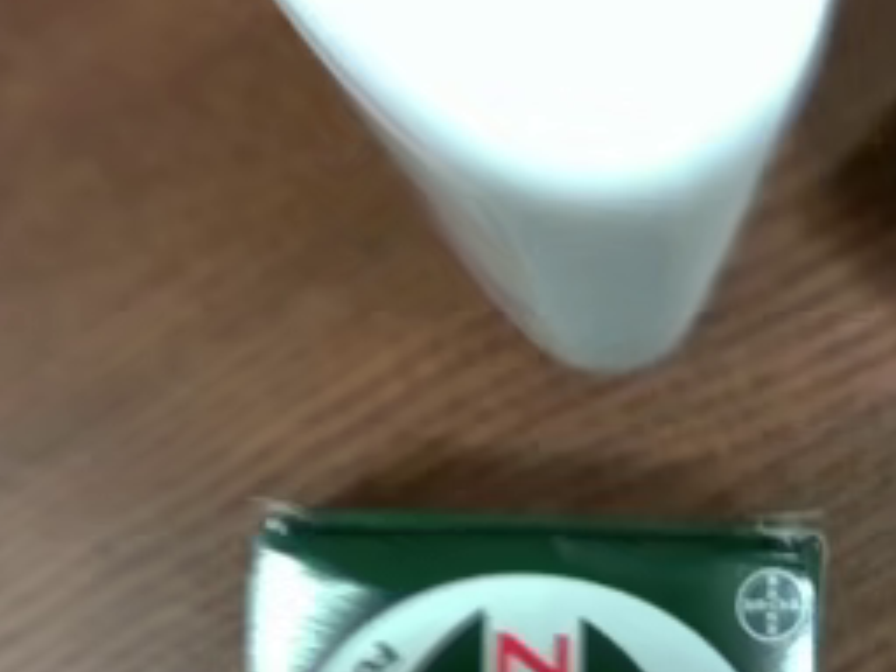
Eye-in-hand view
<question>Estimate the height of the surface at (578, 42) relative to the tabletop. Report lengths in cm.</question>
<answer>Its height is 9.5 centimetres.</answer>
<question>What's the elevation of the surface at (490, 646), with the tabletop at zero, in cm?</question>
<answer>Its height is 2.9 centimetres.</answer>
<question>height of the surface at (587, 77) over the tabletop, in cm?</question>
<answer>It's 9.4 centimetres up.</answer>
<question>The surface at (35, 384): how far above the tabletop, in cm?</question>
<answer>It's 0.0 centimetres up.</answer>
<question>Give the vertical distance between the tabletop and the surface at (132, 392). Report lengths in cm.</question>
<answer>It's 0.0 centimetres up.</answer>
